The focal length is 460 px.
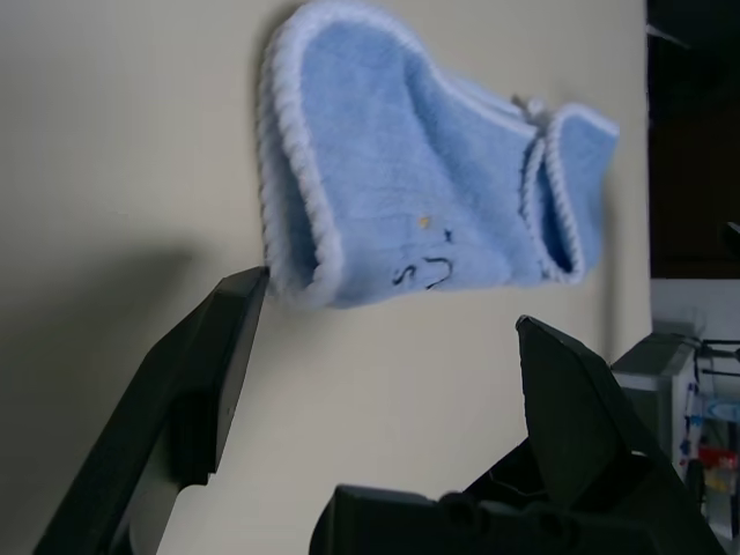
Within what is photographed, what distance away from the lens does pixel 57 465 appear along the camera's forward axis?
0.402 ft

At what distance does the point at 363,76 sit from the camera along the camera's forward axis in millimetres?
183

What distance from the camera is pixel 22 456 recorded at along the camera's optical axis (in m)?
0.117

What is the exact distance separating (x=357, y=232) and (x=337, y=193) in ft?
0.056

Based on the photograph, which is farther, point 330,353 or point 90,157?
point 330,353

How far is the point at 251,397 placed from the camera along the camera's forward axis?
6.37 inches

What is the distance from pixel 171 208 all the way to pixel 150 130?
0.024 m

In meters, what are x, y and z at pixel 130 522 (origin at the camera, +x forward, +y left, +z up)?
(0.060, 0.032, -0.032)

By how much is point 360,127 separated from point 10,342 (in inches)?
5.30

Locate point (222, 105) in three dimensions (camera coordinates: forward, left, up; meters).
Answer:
(0.152, 0.049, 0.059)

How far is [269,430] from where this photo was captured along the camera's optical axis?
16.6cm

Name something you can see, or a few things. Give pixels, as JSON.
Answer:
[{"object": "towel", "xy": [427, 208]}]

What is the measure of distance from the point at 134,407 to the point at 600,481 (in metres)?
0.082

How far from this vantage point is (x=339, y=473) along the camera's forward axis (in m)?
0.188

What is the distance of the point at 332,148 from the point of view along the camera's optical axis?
0.171m

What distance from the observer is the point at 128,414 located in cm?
6.9

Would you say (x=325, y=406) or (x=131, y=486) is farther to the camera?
(x=325, y=406)

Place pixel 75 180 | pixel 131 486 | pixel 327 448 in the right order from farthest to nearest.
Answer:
pixel 327 448 > pixel 75 180 > pixel 131 486
